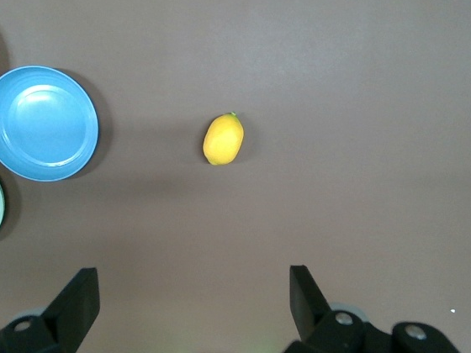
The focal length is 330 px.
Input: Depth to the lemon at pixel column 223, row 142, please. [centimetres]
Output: 51.9 cm
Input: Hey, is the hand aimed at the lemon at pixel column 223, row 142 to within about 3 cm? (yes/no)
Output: No
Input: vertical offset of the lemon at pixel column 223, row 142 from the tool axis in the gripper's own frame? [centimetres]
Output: Up: 3.4 cm
